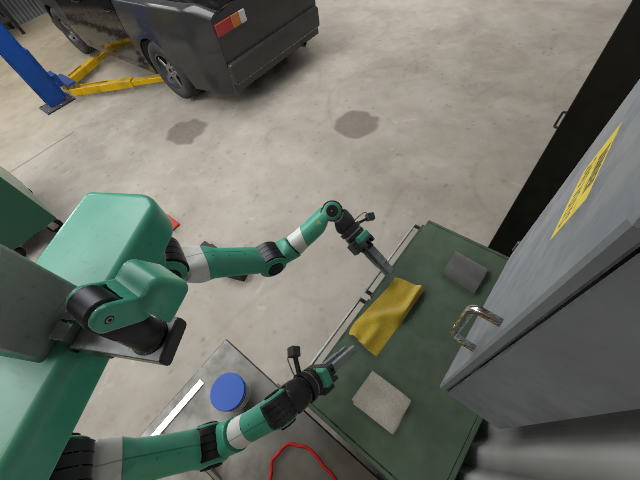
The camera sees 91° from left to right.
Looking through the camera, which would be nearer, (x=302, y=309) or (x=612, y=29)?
(x=302, y=309)

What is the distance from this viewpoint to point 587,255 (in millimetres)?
217

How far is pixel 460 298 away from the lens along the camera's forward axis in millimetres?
931

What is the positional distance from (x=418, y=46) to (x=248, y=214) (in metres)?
2.809

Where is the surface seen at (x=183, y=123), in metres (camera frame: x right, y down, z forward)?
(-1.443, -1.231, 3.308)

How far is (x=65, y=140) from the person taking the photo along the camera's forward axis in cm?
342.6

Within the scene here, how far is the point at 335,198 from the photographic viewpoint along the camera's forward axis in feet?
8.062

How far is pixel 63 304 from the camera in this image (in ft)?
1.470

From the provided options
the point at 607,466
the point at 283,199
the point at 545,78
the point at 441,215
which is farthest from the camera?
the point at 545,78

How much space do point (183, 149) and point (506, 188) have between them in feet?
9.362

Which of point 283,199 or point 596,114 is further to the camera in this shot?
point 283,199

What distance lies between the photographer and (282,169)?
271.9 centimetres

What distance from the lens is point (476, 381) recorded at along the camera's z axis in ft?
1.674

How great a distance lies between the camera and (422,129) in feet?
9.076

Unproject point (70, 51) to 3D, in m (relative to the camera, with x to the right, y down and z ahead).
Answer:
(-3.811, -2.879, 4.781)

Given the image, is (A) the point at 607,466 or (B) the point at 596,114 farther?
(B) the point at 596,114

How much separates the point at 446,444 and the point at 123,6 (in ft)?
13.342

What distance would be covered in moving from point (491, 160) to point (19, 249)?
12.491 feet

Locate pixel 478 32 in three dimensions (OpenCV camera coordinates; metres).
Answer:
(1.791, -2.345, 3.537)

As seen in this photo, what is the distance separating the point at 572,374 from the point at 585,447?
0.412 ft

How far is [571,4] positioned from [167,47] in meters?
4.474

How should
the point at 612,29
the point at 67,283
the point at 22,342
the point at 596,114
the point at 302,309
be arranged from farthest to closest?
the point at 612,29
the point at 302,309
the point at 596,114
the point at 67,283
the point at 22,342

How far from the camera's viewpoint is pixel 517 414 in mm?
501
